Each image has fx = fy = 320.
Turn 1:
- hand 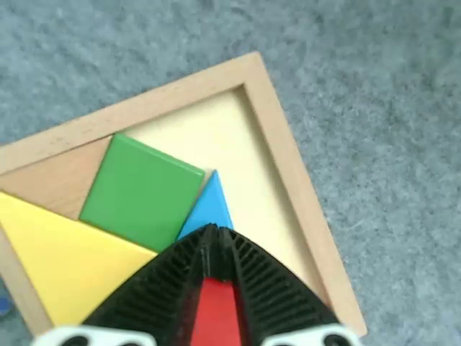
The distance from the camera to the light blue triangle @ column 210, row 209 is 12.0 cm.
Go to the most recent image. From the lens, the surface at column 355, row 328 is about 13.0 cm away.
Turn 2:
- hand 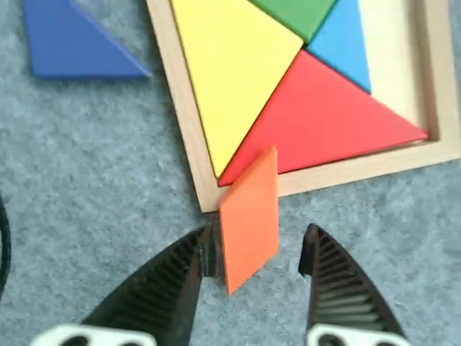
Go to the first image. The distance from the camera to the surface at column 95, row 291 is 12.2 cm.
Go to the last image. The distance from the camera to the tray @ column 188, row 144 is 13.9 cm.
